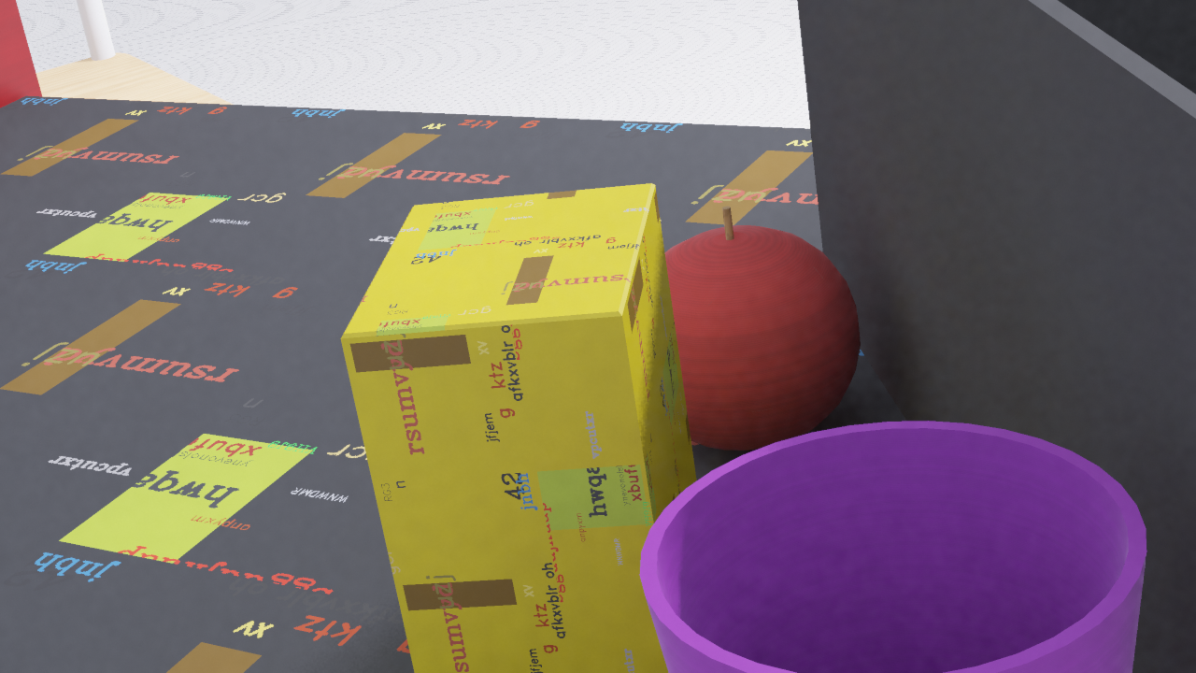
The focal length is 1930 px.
**Question:** in the picture how much farther away the surface at (378, 612) is than the box seen at (523, 427)
Answer in centimeters.
**Answer:** 12.3 centimetres

**Question:** Measure how far the box seen at (523, 427) and the surface at (378, 612) are from each other. Answer in centimeters.
**Answer:** 14.3 centimetres

**Question:** Could you estimate how far the surface at (5, 514) is from the camera in centimeters?
**Answer:** 63.6 centimetres

**Question:** Which of the surface at (547, 572) and the surface at (375, 526) is the camera farther from?
**Answer:** the surface at (375, 526)

**Question:** Which of the surface at (1178, 651) and the surface at (784, 283) is at the greater distance from the camera?
**Answer:** the surface at (784, 283)

**Question:** From where this photo was taken, how far away is the surface at (777, 593) in centimeters?
**Answer:** 38.2 centimetres

